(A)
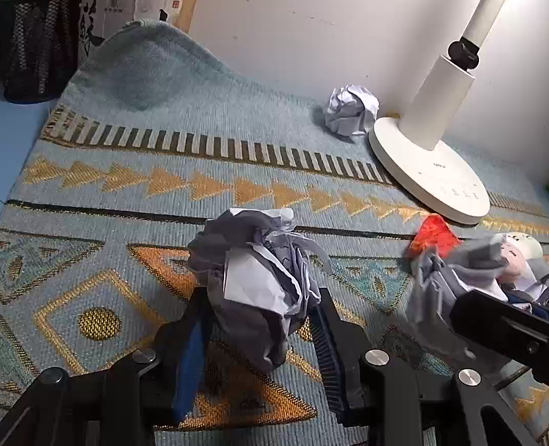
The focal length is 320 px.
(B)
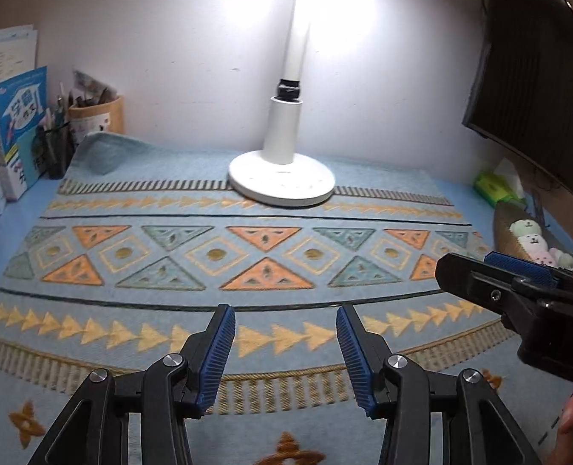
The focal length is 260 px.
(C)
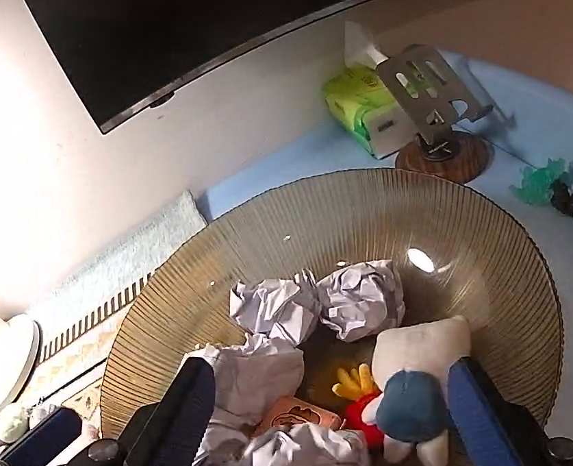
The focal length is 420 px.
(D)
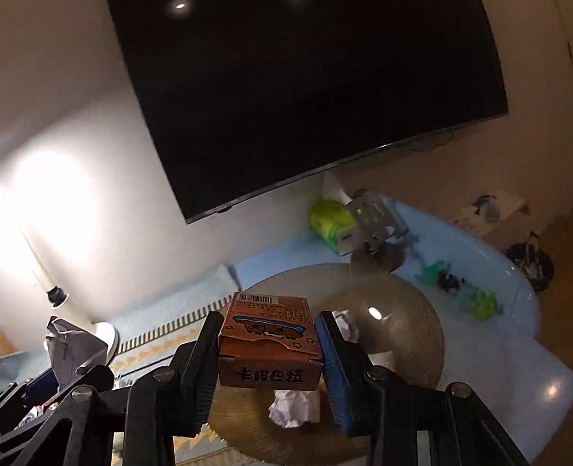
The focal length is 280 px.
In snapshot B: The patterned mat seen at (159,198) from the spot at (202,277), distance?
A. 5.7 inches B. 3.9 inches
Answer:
A.
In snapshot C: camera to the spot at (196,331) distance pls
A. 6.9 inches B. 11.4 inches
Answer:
B.
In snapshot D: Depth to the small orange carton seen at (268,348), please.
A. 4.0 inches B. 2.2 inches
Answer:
A.
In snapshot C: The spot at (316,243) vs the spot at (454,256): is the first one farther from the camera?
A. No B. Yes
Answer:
B.
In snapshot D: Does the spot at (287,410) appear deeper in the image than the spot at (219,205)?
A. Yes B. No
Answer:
B.
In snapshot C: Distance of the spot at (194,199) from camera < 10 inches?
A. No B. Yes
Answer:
A.
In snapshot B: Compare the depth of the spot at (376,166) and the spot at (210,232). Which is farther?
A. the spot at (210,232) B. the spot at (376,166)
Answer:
B.
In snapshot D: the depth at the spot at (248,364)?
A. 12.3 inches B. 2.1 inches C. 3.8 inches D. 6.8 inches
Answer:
C.
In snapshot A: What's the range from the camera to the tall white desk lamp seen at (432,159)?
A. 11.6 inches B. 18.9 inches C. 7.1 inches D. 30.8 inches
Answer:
A.
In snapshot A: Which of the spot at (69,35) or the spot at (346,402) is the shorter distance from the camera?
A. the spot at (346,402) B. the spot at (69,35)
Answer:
A.
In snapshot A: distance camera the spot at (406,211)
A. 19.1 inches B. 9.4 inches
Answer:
B.
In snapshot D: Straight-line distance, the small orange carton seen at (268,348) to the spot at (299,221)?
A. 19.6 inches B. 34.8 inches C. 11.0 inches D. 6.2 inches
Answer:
A.
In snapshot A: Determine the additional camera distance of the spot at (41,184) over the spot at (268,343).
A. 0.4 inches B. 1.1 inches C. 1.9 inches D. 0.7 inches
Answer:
C.
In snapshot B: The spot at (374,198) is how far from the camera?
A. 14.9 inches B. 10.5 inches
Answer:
A.
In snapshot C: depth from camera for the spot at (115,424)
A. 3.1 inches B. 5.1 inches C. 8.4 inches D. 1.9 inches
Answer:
C.
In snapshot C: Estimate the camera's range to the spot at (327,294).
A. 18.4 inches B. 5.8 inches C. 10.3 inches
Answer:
C.
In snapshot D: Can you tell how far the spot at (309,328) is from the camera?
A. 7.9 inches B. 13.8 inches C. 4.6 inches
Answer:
C.
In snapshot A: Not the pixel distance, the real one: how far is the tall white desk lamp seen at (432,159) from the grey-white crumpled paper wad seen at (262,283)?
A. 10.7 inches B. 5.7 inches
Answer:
A.
